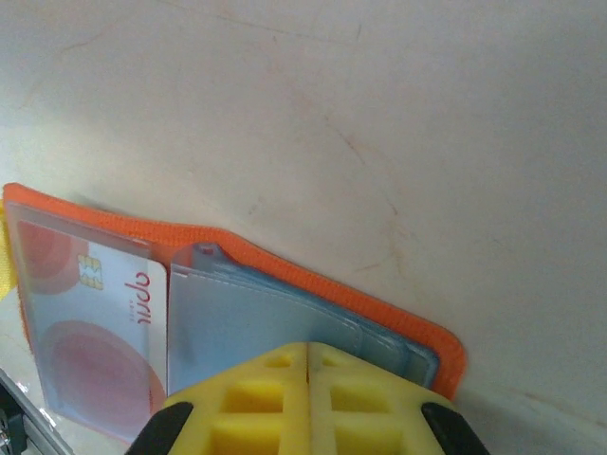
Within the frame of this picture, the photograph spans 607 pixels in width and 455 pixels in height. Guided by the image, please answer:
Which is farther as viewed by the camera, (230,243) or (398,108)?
(230,243)

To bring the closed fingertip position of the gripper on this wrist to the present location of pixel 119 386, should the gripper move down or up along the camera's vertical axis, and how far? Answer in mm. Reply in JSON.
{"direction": "down", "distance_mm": 22}

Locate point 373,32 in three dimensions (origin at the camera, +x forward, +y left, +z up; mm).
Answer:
(71, -14, 37)

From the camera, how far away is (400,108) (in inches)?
2.84

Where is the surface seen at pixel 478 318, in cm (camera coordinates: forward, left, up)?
(7.5, -3.6, -1.9)

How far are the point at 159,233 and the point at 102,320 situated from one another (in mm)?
40

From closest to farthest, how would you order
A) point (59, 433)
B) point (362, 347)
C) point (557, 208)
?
point (557, 208) < point (362, 347) < point (59, 433)

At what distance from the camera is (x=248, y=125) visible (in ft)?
0.306

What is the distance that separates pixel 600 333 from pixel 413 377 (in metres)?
0.037

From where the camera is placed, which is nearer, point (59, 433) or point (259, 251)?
point (259, 251)

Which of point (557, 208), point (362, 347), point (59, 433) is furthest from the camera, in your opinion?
point (59, 433)

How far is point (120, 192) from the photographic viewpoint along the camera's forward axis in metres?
0.132

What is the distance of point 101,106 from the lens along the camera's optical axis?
124 millimetres

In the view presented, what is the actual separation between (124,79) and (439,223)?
0.334ft

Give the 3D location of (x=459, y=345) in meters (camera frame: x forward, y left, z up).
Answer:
(0.078, -0.033, -0.025)

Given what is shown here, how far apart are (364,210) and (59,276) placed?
0.102 metres

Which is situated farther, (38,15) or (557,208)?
(38,15)

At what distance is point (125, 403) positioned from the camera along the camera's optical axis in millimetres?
132

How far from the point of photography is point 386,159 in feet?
0.251

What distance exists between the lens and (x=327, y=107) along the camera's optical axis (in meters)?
0.080

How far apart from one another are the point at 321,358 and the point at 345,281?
0.063 feet

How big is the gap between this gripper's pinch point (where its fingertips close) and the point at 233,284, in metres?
0.027

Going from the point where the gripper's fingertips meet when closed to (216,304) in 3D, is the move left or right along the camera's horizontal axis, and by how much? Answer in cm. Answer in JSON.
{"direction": "left", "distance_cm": 2.5}

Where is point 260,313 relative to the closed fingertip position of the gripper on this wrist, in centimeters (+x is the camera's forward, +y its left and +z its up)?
(0.3, 1.2, 1.1)

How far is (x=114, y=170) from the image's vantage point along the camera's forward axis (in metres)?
0.130

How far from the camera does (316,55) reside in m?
0.079
